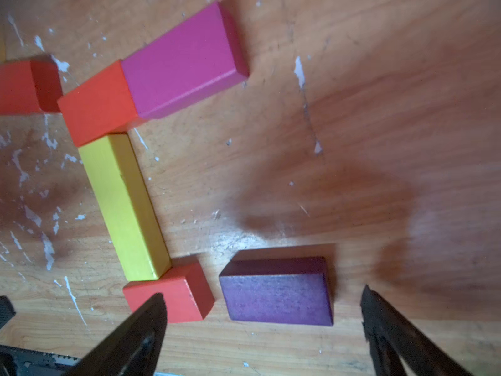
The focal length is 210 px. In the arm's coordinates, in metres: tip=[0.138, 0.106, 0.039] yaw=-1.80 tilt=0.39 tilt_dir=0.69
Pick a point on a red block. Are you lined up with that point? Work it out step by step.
Red block: pixel (183, 287)
Spot straight below the gripper: (274, 282)
Error right in the picture ≈ -0.057 m
Error up in the picture ≈ -0.016 m
Picture right, in the arm's axes = (cos(yaw), sin(yaw)) = (cos(-1.80), sin(-1.80)) = (-0.227, -0.974)
Picture up, in the arm's axes = (-sin(yaw), cos(yaw)) = (0.974, -0.227)
Move = error right × picture right + error up × picture up = -0.057 × (-0.227, -0.974) + (-0.016) × (0.974, -0.227) = (-0.003, 0.059) m
New position = tip + move = (0.138, 0.106) + (-0.003, 0.059) = (0.135, 0.165) m
Distance to move = √((-0.003)² + 0.059²) = 0.059 m
Lined up (within 0.02 m)? 0.059 ≥ 0.02, so no
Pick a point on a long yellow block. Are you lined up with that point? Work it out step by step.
Long yellow block: pixel (108, 158)
Spot straight below the gripper: (274, 282)
Error right in the picture ≈ -0.104 m
Error up in the picture ≈ 0.056 m
Picture right, in the arm's axes = (cos(yaw), sin(yaw)) = (cos(-1.80), sin(-1.80)) = (-0.227, -0.974)
Picture up, in the arm's axes = (-sin(yaw), cos(yaw)) = (0.974, -0.227)
Move = error right × picture right + error up × picture up = -0.104 × (-0.227, -0.974) + 0.056 × (0.974, -0.227) = (0.078, 0.089) m
New position = tip + move = (0.138, 0.106) + (0.078, 0.089) = (0.216, 0.195) m
Distance to move = √(0.078² + 0.089²) = 0.118 m
Lined up (within 0.02 m)? 0.118 ≥ 0.02, so no
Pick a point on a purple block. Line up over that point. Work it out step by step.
Purple block: pixel (192, 63)
Spot straight below the gripper: (274, 282)
Error right in the picture ≈ -0.040 m
Error up in the picture ≈ 0.100 m
Picture right, in the arm's axes = (cos(yaw), sin(yaw)) = (cos(-1.80), sin(-1.80)) = (-0.227, -0.974)
Picture up, in the arm's axes = (-sin(yaw), cos(yaw)) = (0.974, -0.227)
Move = error right × picture right + error up × picture up = -0.040 × (-0.227, -0.974) + 0.100 × (0.974, -0.227) = (0.106, 0.016) m
New position = tip + move = (0.138, 0.106) + (0.106, 0.016) = (0.244, 0.122) m
Distance to move = √(0.106² + 0.016²) = 0.107 m
Already lined up (within 0.02 m)? 0.107 ≥ 0.02, so no
